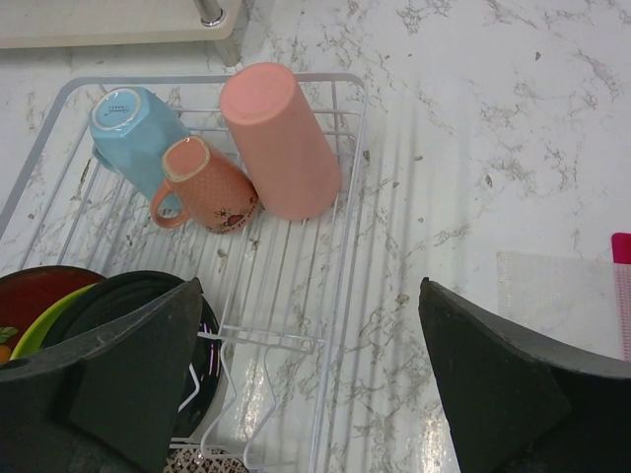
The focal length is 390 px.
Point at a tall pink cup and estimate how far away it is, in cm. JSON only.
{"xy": [292, 165], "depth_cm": 31.1}
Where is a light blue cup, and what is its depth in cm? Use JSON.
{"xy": [134, 127], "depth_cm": 32.3}
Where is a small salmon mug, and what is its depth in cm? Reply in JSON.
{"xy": [218, 196], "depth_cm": 33.8}
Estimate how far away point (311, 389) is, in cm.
34.4
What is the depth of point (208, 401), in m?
0.34
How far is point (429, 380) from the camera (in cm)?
32.9
